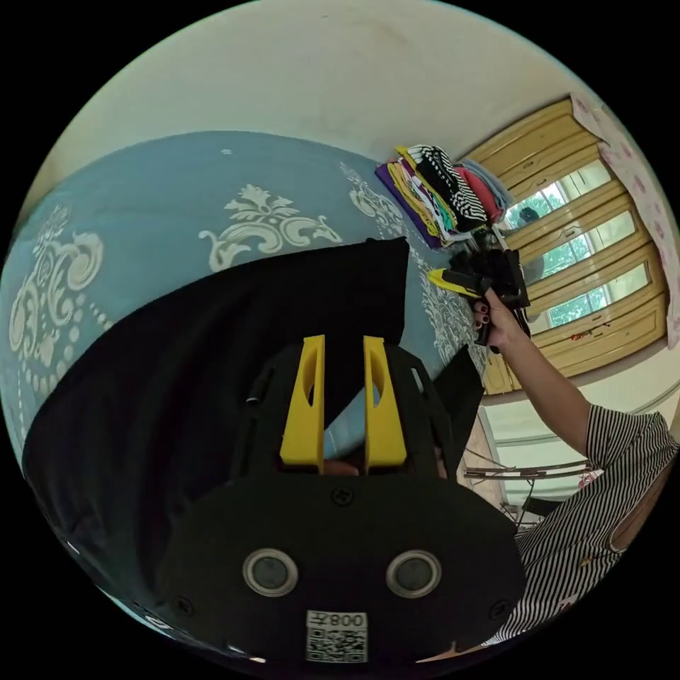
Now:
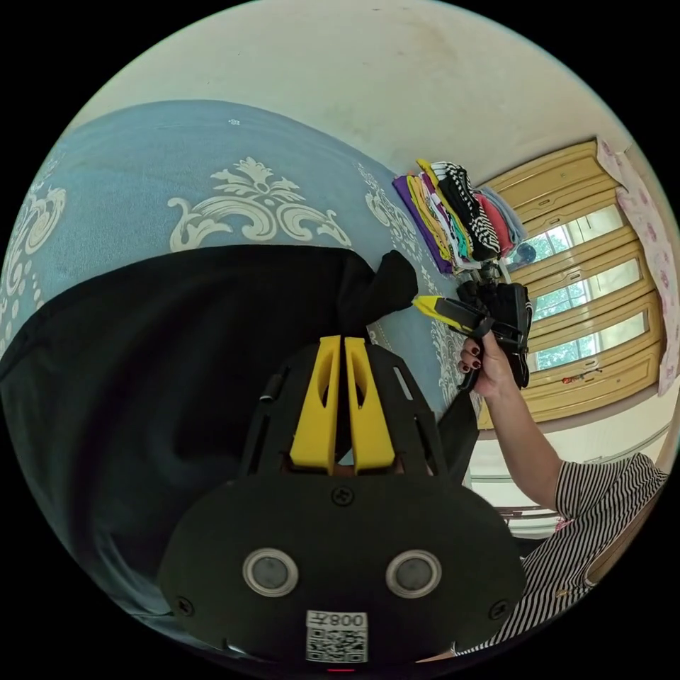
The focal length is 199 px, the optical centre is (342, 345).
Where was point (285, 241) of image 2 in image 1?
[290, 250]
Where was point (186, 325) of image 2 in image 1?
[237, 318]
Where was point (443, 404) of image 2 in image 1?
[440, 362]
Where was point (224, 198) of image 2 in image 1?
[239, 225]
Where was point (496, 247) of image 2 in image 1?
[480, 217]
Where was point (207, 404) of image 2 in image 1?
[258, 366]
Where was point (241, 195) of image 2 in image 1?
[251, 220]
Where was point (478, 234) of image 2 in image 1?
[459, 208]
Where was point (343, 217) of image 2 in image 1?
[332, 218]
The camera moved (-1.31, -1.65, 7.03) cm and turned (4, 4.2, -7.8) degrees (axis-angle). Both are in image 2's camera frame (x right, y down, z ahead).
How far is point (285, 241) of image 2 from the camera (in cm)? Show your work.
In image 1: (290, 250)
Lens distortion: too large to triangulate
Depth by eye ≈ 18.1 cm
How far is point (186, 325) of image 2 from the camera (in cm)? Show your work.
In image 1: (237, 318)
Lens distortion: too large to triangulate
Depth by eye ≈ 10.7 cm
